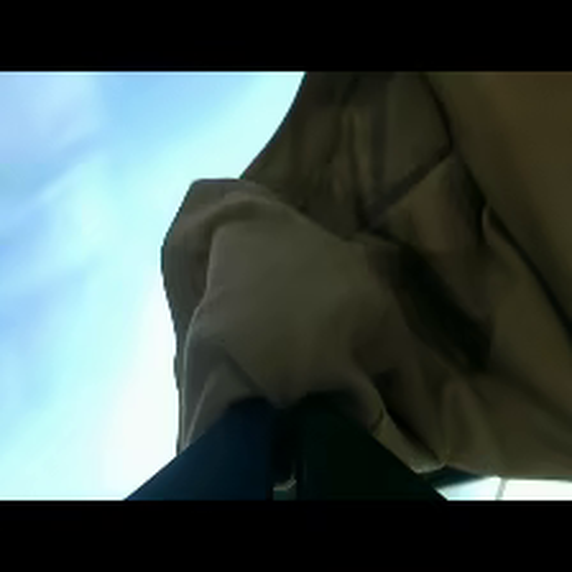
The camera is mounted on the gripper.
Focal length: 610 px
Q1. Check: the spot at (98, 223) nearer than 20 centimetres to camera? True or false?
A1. false

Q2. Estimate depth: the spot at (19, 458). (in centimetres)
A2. 36.9 centimetres

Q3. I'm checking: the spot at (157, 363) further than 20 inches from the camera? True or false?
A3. false

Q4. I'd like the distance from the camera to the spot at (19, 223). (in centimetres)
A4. 39.0 centimetres

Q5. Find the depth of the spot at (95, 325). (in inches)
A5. 14.3 inches

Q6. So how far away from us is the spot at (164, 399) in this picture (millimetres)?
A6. 342 millimetres

